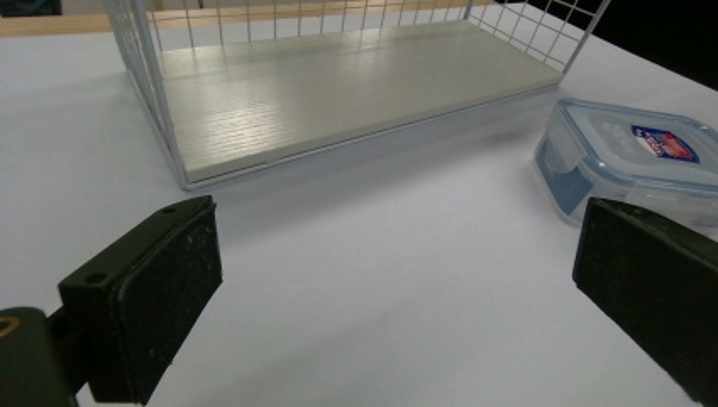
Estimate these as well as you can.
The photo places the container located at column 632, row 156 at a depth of twenty-three centimetres.
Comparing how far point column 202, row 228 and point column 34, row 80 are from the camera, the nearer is point column 202, row 228.
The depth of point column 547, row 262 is twenty-three centimetres.
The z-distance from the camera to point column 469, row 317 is nineteen centimetres.
